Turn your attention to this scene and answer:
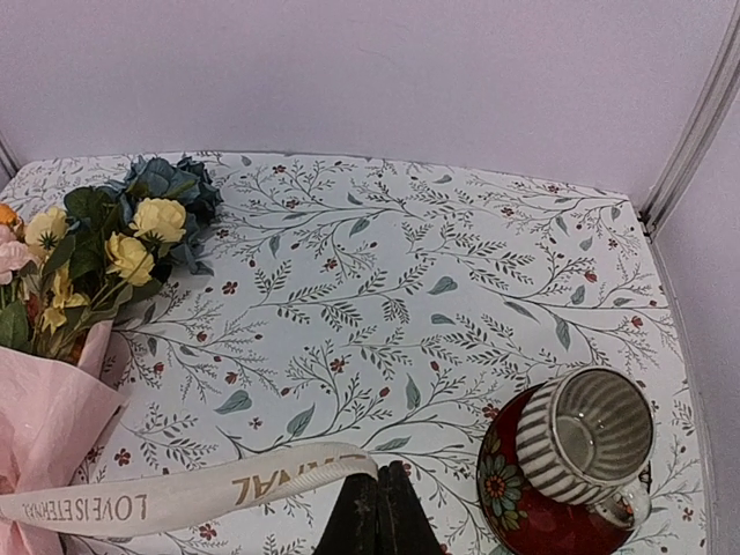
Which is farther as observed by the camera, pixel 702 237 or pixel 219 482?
pixel 702 237

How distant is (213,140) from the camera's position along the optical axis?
1.700 ft

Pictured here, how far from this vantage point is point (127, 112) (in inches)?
19.05

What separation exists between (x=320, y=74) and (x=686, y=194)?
1.676 feet

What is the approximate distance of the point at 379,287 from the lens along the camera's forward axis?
15.26 inches

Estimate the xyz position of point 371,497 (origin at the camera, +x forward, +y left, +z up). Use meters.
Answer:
(0.076, 0.000, -0.048)

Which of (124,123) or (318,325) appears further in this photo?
(124,123)

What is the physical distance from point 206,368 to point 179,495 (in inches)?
10.14

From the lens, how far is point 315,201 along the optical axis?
464 millimetres

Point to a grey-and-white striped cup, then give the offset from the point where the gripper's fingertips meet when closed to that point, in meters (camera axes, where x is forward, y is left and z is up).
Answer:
(584, 437), offset (0.184, -0.177, -0.084)

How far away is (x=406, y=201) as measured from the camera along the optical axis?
0.462m

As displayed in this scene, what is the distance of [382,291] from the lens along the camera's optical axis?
0.384m

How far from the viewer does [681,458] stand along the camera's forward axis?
10.36 inches

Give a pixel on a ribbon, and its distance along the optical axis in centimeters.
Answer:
(175,498), 9.4 centimeters

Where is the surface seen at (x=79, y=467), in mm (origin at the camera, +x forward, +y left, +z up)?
(263, 270, -178)

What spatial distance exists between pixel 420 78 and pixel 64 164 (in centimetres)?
63.7

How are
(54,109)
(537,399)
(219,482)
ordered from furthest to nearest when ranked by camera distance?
(54,109), (537,399), (219,482)

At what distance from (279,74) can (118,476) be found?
0.464 meters

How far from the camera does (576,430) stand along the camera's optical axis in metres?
0.281

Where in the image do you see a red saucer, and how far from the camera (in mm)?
(515, 498), 255 mm
